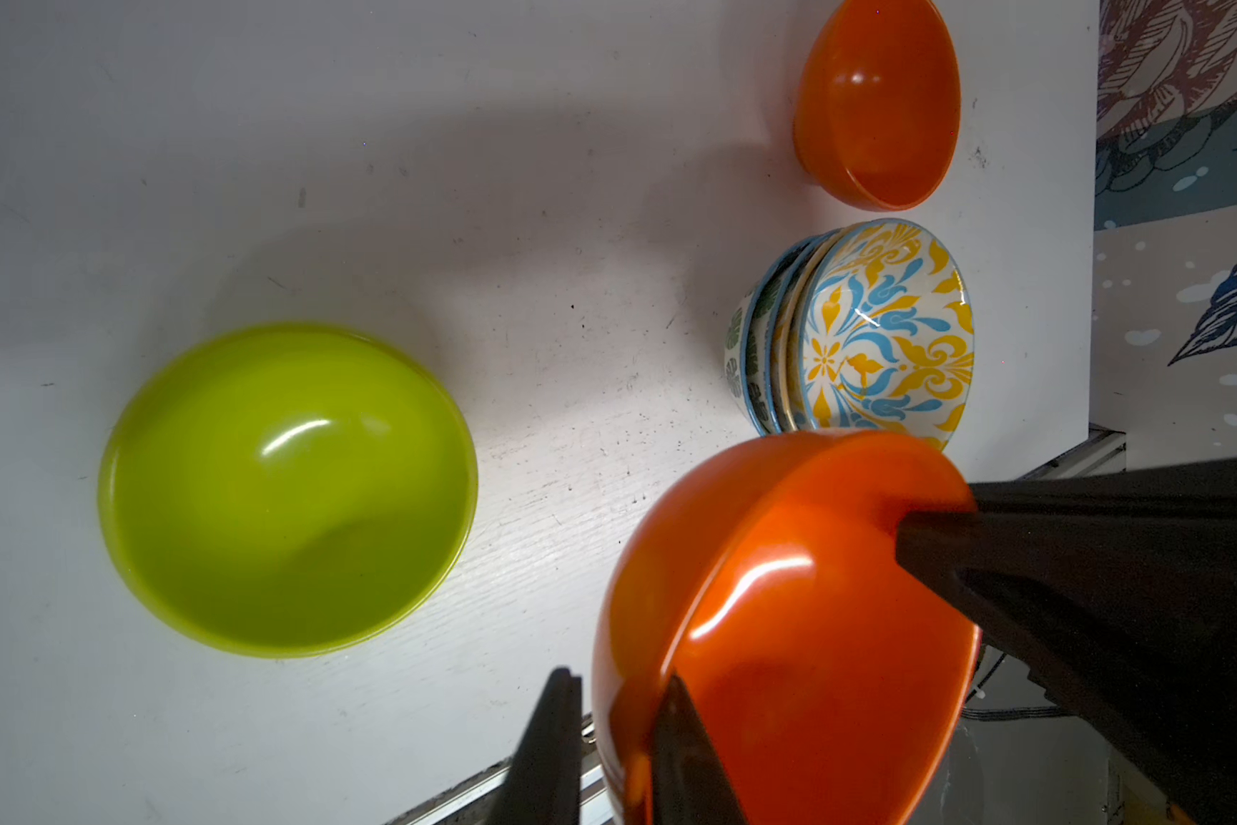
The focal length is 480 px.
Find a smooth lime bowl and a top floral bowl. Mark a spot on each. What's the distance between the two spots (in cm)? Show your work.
Smooth lime bowl: at (286, 481), depth ≈ 20.3 cm
Top floral bowl: at (881, 335), depth ≈ 28.0 cm
Offset in the image plane ≈ 30.2 cm
Depth offset = 28.0 − 20.3 = 7.7 cm
Straight-line distance = √(offset in the image plane² + depth offset²) = √(30.2² + 7.7²) = 31.2 cm
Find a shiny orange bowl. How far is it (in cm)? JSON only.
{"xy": [877, 117], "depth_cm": 30.3}
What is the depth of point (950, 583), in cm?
11.5
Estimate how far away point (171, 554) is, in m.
0.162
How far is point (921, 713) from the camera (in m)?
0.131
